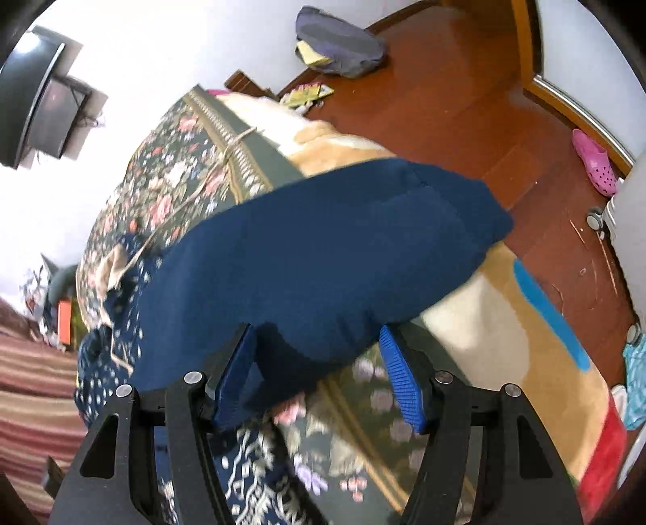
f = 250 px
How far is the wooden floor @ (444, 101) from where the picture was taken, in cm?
approximately 69.4 cm
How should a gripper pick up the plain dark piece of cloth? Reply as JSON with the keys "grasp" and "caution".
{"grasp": "pinch a fold or edge of the fabric between the two fingers", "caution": "avoid catching the bedding underneath"}
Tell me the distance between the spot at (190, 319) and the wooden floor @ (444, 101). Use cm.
approximately 103.1 cm
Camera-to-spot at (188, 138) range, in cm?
approximately 40.9 cm
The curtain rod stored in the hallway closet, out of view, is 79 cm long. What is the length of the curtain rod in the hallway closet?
79 cm
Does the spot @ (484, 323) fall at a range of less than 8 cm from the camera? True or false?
false
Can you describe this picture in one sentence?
A two-fingered black gripper with blue pads reaches over a navy cloth lying on patterned bedding, with a reddish-brown floor and a pink clog beyond.
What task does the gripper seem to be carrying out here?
It seems to be handling or folding cloth items on a bed.
